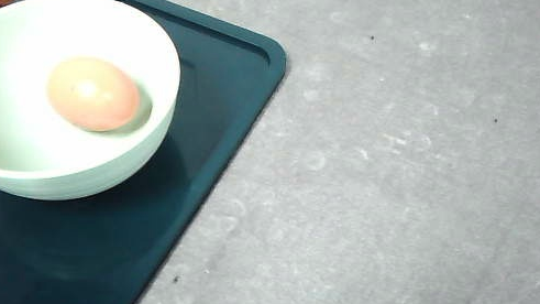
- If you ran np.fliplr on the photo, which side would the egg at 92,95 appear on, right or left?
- right
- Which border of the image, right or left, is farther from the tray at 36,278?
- right
